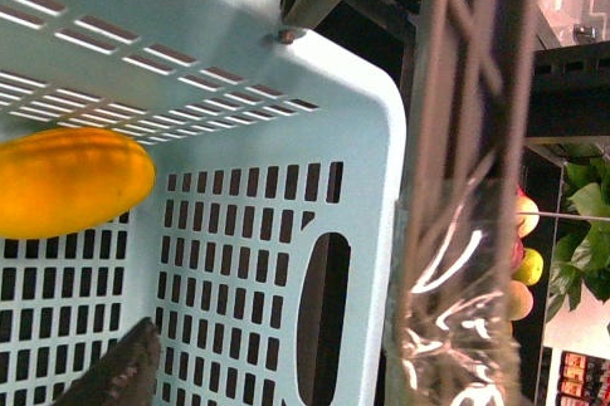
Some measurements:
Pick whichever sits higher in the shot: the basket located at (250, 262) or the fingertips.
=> the basket located at (250, 262)
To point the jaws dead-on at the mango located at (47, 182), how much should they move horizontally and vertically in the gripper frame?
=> 114 millimeters left, then 41 millimeters down
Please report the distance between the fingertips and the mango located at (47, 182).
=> approx. 212 millimeters
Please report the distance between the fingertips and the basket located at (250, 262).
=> approx. 231 millimeters
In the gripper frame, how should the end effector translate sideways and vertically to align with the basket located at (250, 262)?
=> 1 millimeter to the left / 111 millimeters down
